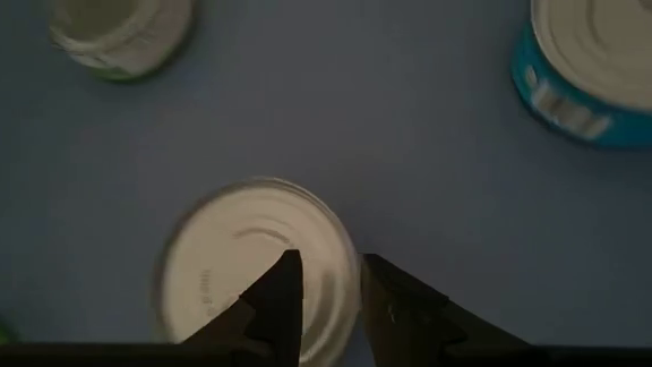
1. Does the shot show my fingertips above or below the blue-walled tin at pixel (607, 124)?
below
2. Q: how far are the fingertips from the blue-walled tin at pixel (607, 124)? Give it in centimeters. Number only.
12.0
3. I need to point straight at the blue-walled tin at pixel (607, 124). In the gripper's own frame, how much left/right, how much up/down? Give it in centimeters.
10.5 right, then 3.8 up
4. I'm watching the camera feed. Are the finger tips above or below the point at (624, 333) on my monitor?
above
